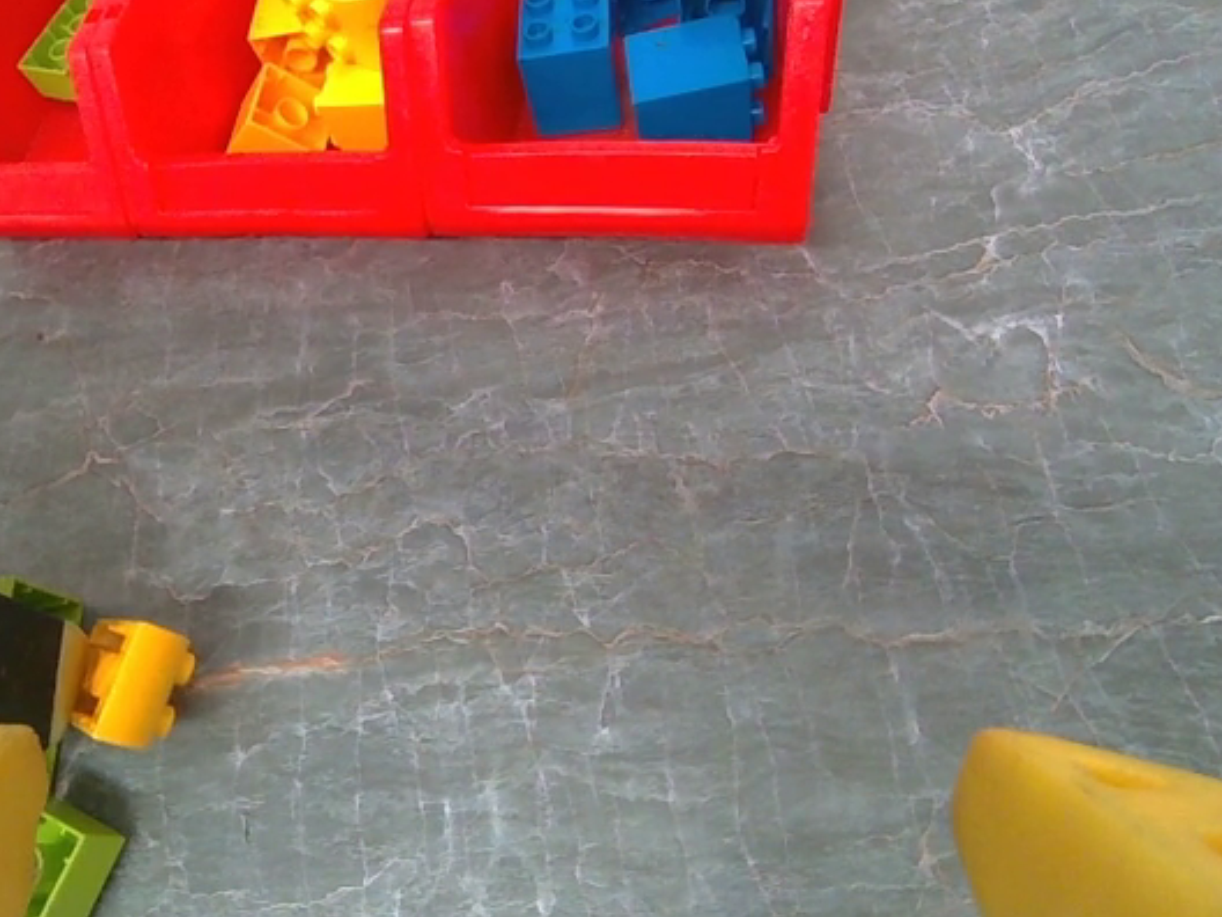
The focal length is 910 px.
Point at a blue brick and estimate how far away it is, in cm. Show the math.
Pixel: (565, 28)
Endpoints: (520, 62), (612, 53)
Size in pixels = √((612 - 520)² + (62 - 53)²) = 92 px
True size ≈ 3.2 cm
Distance = focal length · true size / size in pixels = 910 · 3.2 / 92 = 31.7 cm
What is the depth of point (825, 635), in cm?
24.3
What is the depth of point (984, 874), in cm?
8.9
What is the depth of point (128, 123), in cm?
31.9
